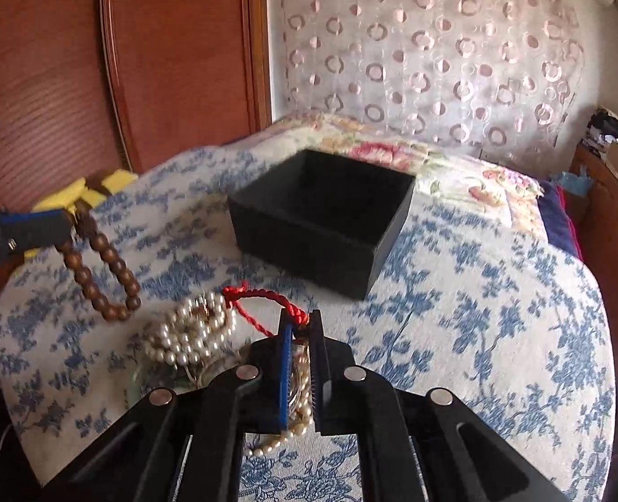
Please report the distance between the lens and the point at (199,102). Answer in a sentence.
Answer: It's roughly 964 mm from the lens.
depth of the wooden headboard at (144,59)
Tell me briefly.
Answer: Depth: 650 mm.
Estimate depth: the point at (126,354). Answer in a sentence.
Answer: I'd say 171 mm.
